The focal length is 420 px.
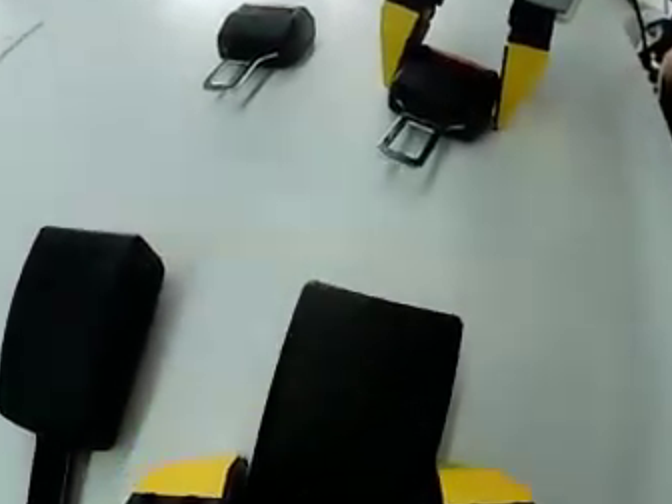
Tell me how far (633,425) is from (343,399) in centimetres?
12.6

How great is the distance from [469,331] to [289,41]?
0.606 feet

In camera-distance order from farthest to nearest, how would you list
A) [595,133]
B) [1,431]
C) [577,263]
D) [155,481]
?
[595,133] → [577,263] → [1,431] → [155,481]

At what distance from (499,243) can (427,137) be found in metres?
0.066

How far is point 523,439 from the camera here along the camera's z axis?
13.0cm

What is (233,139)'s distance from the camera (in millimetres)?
201

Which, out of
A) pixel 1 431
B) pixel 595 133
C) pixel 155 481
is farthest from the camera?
pixel 595 133

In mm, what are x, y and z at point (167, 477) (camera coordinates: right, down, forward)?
(-41, 55, 87)

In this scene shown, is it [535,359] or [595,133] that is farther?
[595,133]

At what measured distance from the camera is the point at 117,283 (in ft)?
0.417

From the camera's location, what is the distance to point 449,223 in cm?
17.7

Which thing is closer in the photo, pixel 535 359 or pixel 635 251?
pixel 535 359

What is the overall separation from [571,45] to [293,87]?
0.773 ft

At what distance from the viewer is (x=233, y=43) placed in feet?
0.728

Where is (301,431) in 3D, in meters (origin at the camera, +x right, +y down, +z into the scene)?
(-0.009, 0.044, 0.098)

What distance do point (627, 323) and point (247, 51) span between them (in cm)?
24.3

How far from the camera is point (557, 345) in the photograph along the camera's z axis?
14.8 centimetres

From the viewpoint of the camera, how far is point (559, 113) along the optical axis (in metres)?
0.224

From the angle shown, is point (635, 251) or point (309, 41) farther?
point (309, 41)

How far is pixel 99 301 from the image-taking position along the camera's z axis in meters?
0.123

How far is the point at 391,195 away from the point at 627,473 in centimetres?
15.6

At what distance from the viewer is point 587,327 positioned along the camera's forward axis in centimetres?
15.2

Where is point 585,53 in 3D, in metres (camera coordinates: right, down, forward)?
(0.203, -0.162, 0.273)
